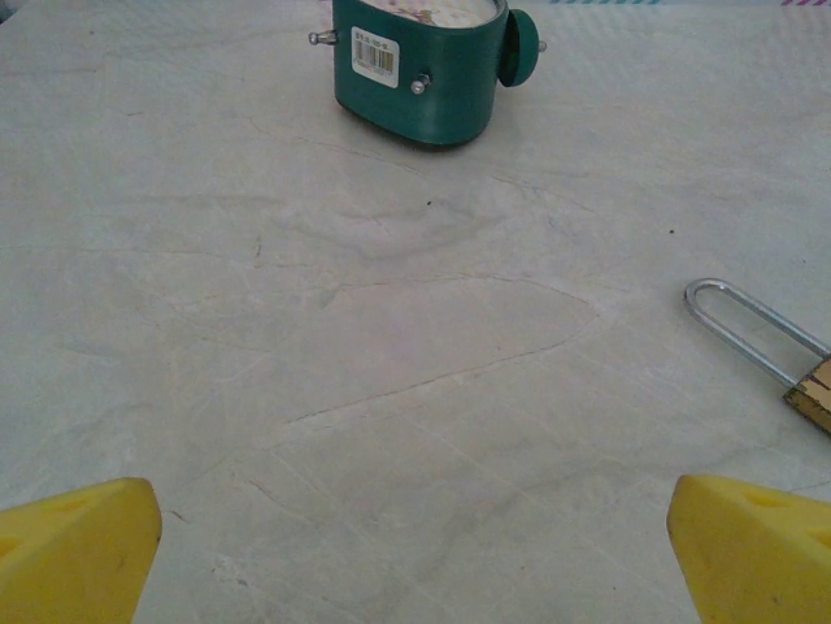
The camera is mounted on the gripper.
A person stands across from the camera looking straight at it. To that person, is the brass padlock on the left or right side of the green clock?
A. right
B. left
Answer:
B
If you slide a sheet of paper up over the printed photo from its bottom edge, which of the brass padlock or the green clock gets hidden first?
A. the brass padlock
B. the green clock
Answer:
A
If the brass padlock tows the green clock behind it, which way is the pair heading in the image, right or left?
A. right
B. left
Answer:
A
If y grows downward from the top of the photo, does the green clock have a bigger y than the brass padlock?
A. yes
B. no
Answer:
B
